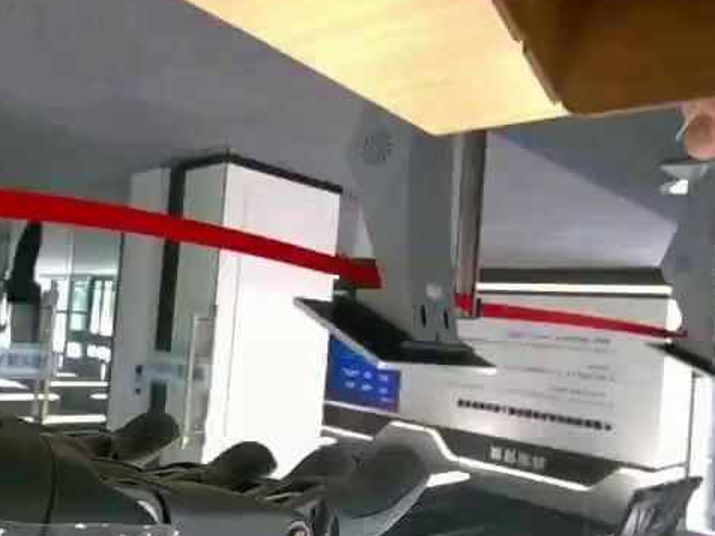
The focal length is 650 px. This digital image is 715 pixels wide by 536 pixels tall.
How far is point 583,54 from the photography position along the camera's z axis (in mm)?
276

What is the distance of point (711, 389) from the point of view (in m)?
6.76

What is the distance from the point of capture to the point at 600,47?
0.899 feet

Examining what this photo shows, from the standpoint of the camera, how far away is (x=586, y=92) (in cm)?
26.9

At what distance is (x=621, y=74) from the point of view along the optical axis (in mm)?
265

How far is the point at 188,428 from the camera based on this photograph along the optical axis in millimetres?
3422

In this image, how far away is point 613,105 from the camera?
0.26 meters
